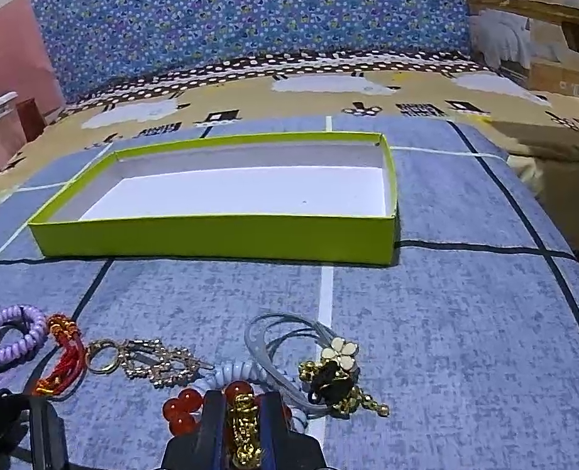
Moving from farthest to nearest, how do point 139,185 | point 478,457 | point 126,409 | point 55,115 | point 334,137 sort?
point 55,115 > point 139,185 > point 334,137 > point 126,409 > point 478,457

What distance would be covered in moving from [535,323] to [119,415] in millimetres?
224

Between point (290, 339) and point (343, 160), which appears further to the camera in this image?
point (343, 160)

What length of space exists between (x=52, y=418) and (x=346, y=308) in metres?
0.160

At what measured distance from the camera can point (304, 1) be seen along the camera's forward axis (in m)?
1.262

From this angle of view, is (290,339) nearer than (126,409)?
No

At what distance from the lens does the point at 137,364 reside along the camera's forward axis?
0.181m

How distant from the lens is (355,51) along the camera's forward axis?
136.1 cm

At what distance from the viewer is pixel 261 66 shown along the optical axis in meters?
1.305

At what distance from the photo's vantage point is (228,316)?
0.669 ft

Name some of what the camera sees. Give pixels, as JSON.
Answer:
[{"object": "red bead bracelet", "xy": [242, 420]}]

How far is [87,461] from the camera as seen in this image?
131 millimetres

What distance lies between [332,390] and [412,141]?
32.6cm

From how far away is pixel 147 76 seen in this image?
139.7 centimetres

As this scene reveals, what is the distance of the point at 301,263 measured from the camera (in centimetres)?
23.9

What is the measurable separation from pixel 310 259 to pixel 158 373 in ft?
0.373

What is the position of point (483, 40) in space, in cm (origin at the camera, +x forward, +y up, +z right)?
(119.2, 75.7, 73.8)

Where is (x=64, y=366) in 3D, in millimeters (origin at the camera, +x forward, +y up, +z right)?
(175, -68, -121)
